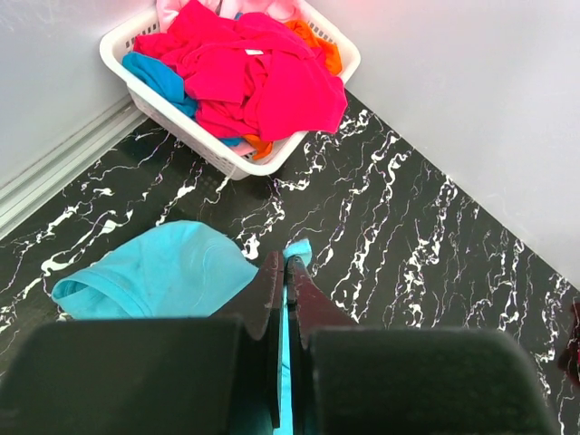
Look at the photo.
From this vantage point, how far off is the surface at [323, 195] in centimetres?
60.0
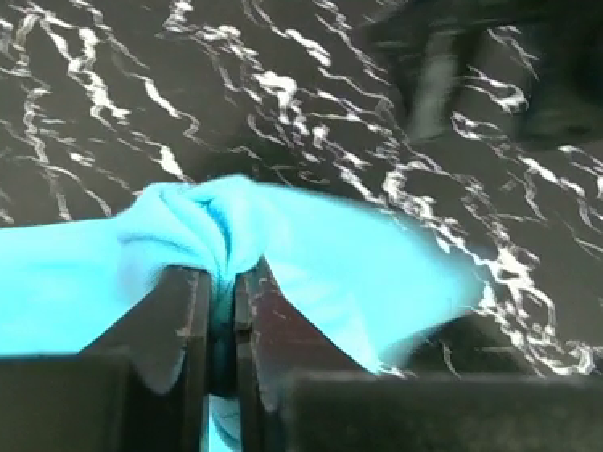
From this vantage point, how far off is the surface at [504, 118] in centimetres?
58.3
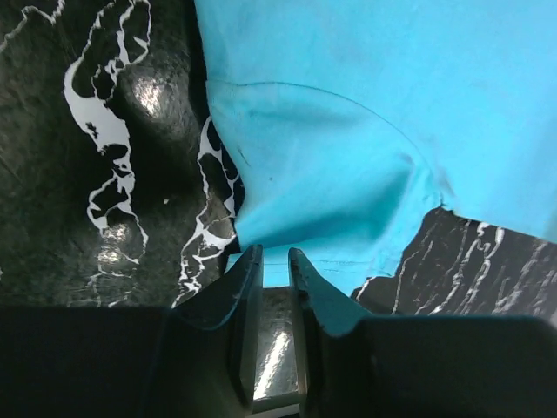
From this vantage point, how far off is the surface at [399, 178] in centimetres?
22.4
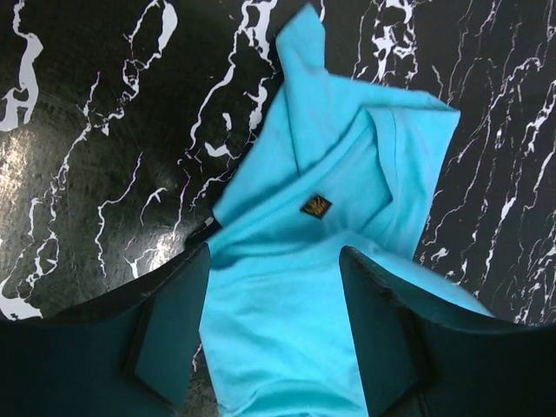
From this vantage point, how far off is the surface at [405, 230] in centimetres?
28.9
